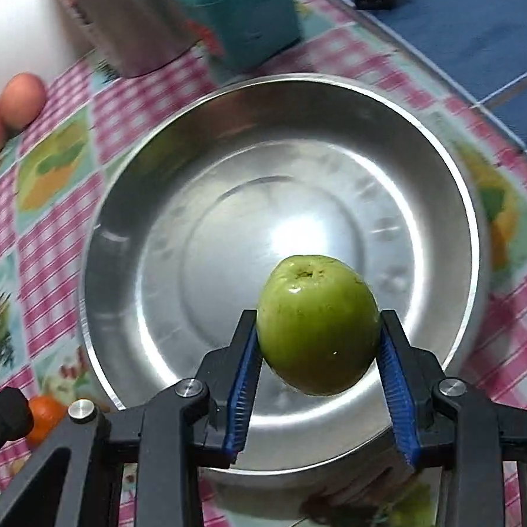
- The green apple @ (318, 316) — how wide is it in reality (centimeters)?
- around 3.5 centimeters
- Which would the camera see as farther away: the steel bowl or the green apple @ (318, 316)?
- the steel bowl
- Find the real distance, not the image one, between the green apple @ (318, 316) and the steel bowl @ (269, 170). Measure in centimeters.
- around 15.5 centimeters
